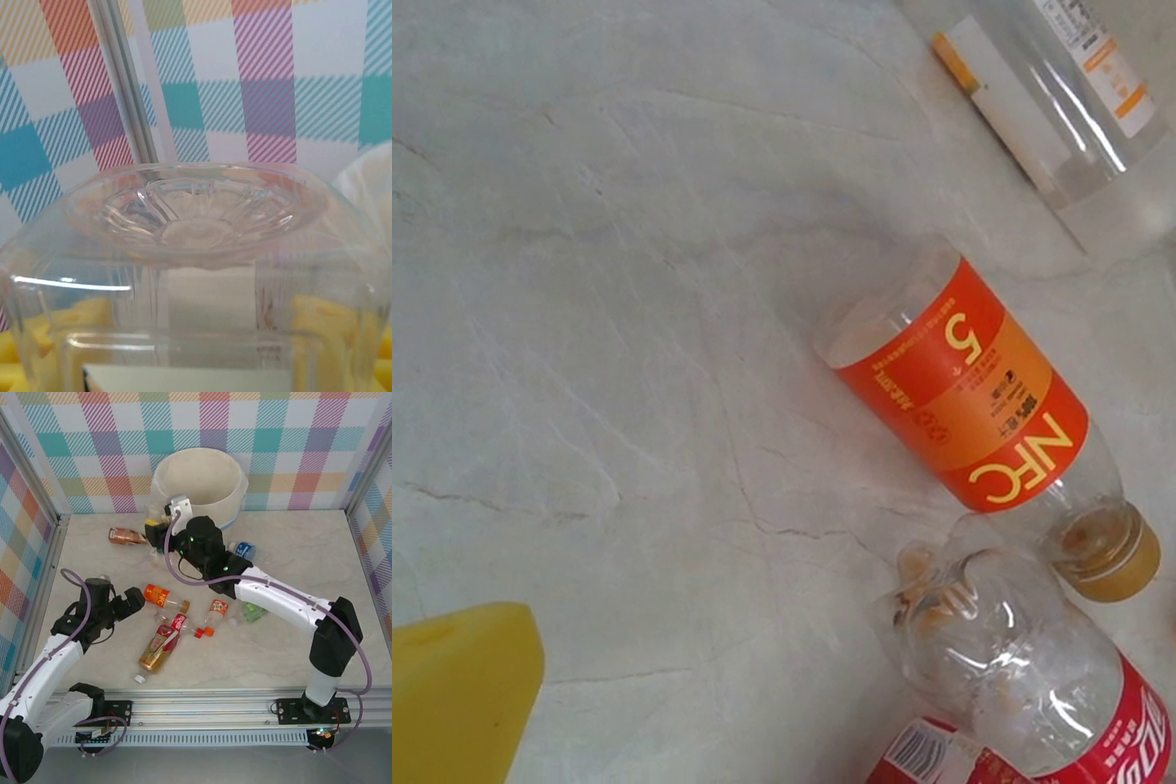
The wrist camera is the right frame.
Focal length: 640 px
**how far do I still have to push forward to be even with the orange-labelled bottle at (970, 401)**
Projected onto the approach axis, the distance from the fingertips to the orange-labelled bottle at (970, 401) comes to 0.111 m.

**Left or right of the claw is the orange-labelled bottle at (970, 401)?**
Horizontally, the orange-labelled bottle at (970, 401) is offset from the gripper to the right.

